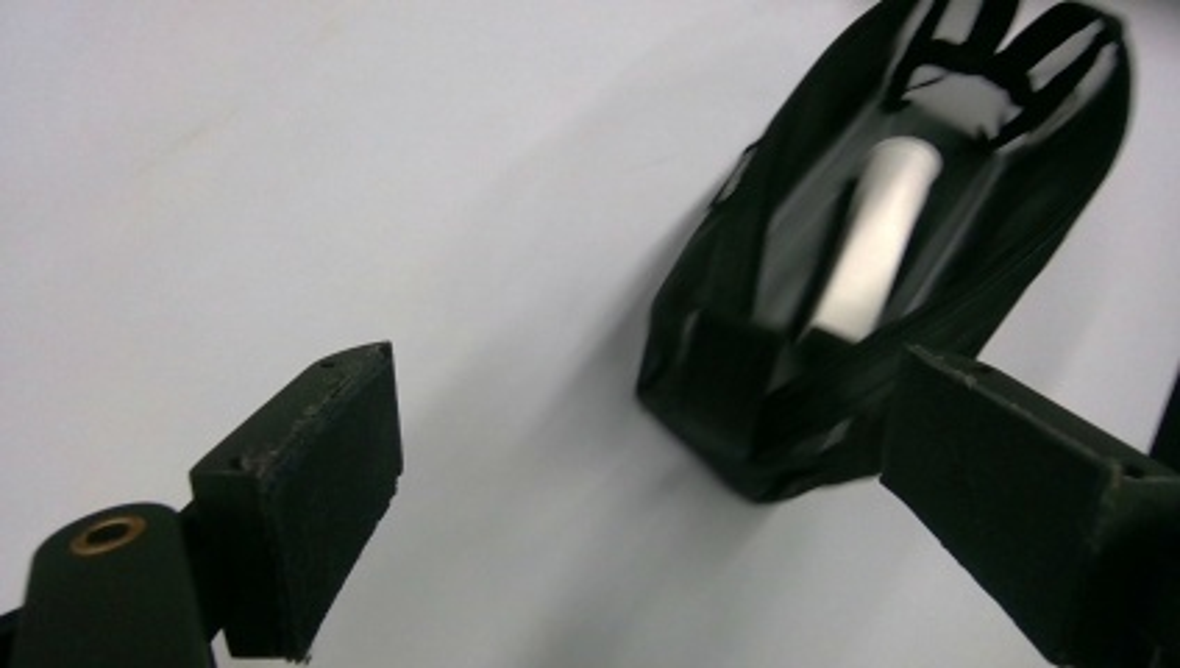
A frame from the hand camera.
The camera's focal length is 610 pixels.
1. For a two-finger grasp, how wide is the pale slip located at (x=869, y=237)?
2.1 centimeters
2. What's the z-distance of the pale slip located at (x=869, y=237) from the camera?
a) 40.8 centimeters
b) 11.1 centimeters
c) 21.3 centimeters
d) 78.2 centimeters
c) 21.3 centimeters
